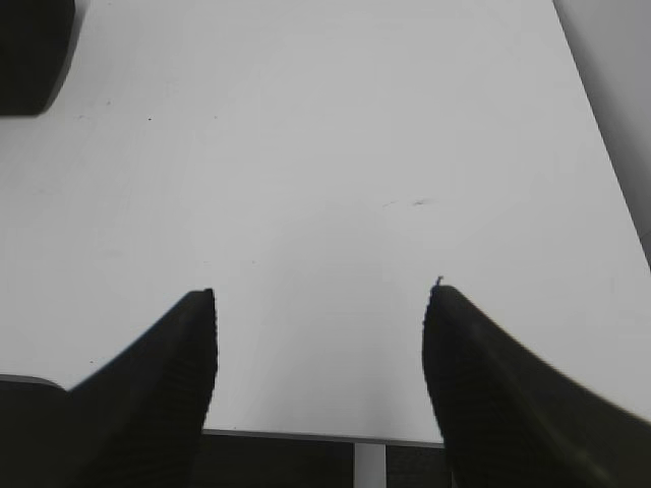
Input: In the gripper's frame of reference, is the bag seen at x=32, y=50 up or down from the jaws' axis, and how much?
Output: Up by 3.6 cm.
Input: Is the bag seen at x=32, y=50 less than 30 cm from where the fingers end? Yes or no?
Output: No.
